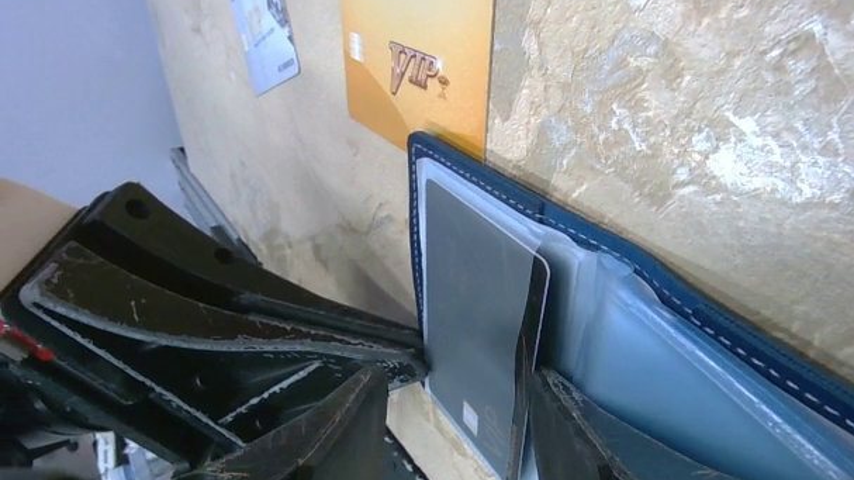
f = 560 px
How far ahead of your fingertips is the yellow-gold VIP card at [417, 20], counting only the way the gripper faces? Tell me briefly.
Approx. 0.076 m.
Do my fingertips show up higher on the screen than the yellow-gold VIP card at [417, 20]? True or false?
False.
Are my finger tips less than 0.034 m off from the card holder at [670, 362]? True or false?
false
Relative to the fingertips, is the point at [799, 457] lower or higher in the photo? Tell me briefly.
The point at [799, 457] is lower in the photo.
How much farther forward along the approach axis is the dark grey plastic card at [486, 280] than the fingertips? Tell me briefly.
Around 0.018 m to go.
